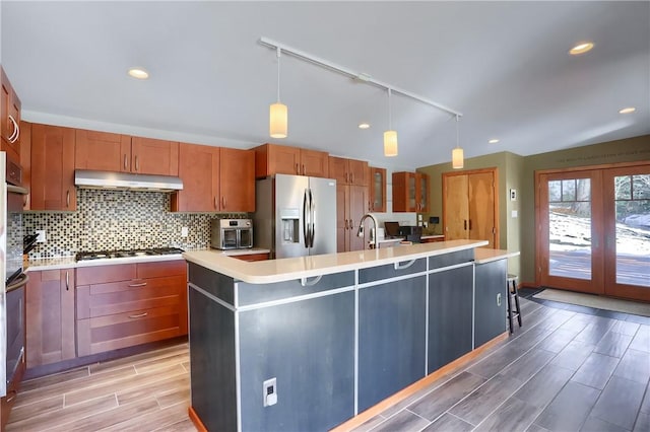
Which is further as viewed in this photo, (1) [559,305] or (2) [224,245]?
(1) [559,305]

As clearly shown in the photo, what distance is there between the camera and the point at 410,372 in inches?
91.4

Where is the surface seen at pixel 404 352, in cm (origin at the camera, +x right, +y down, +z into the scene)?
(56, 97, 227)

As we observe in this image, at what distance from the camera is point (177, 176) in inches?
137

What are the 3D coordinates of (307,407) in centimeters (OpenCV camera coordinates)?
(-10, 105, 176)

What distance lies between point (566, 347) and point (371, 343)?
240 cm

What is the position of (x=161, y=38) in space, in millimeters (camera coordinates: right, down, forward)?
(-1096, -1198, 2152)

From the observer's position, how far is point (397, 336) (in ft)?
7.27

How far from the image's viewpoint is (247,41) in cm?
228

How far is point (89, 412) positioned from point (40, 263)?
1444 mm

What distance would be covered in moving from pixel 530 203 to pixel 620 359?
3.45m

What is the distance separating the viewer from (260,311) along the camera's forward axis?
160 centimetres

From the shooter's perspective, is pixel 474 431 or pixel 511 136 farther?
pixel 511 136

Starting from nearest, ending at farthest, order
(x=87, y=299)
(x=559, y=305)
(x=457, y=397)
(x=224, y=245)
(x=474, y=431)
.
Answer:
(x=474, y=431), (x=457, y=397), (x=87, y=299), (x=224, y=245), (x=559, y=305)

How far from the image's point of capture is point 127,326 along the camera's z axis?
296cm

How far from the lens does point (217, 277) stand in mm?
1696

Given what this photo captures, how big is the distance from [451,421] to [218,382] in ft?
4.77

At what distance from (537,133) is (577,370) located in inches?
136

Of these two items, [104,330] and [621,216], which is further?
[621,216]

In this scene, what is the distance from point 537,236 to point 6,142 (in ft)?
22.7

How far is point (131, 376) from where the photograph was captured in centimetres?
261

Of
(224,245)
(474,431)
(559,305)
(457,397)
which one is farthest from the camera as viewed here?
(559,305)

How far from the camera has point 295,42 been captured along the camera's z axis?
2.32 m
